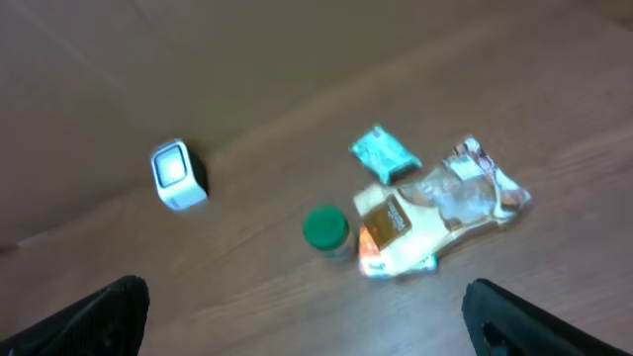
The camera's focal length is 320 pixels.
Could you work out how the green cap seen at (326, 226) must move to reach the teal packet seen at (381, 152), in terms of the camera's left/right, up/down and forward/back? In cm, please. Use signs: + is right and up and forward.
Answer: 10.0, 11.6, 9.9
Is the teal packet seen at (381, 152) narrower than 3.9 centimeters or not?
Answer: nope
With the gripper camera view in mind, would the green cap seen at (326, 226) be narrower than 10 centimeters?
Answer: yep
